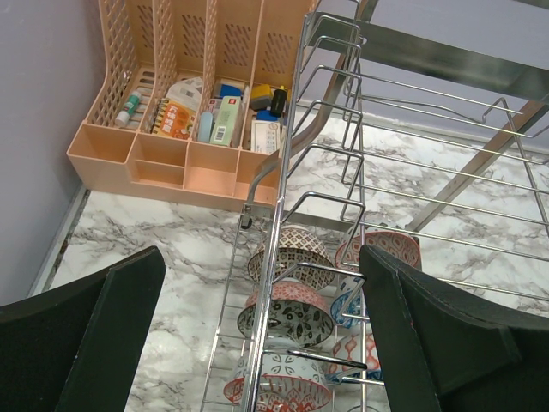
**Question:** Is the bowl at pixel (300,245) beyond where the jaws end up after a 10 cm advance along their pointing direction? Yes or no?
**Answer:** Yes

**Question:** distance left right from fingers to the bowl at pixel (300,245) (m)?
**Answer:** Right: 0.037 m

